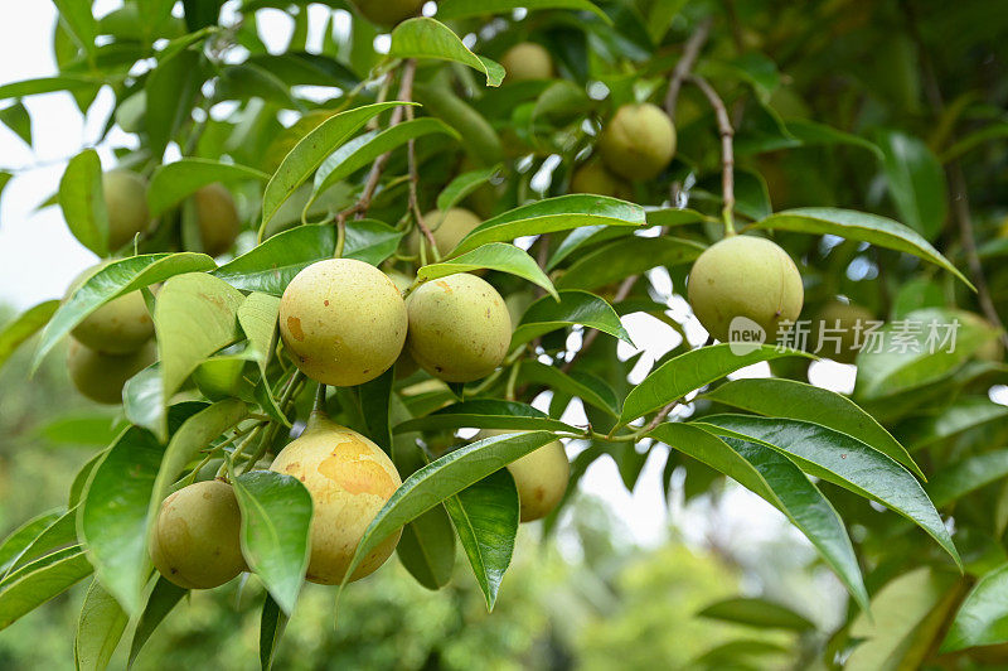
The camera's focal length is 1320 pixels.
How far does the green leaf located at <843, 466> extend at its longest? Measure in centimeters. -> 13 cm
The green leaf located at <843, 466> is how far from the unripe nutmeg fruit located at <340, 496>? Measure in centimeters. -> 22 cm
Give the true size of the unripe nutmeg fruit located at <340, 496> along its longest axis. Measure in centimeters. -> 7 cm
